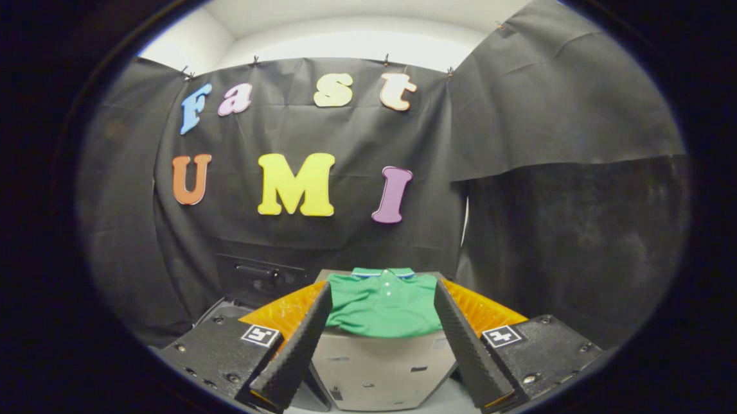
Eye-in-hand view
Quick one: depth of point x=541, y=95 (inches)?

12.7

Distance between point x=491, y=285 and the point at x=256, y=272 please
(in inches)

34.9

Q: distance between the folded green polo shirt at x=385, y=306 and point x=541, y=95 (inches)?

28.7

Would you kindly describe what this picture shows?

A fisheye view shows a two-fingered gripper facing a green collared shirt on a pale surface, with colourful letters on black cloth behind it.

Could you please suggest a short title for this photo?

Green Shirt Before the Gripper

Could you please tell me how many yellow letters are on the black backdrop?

Two

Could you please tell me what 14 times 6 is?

84

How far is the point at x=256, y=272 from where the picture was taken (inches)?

22.8

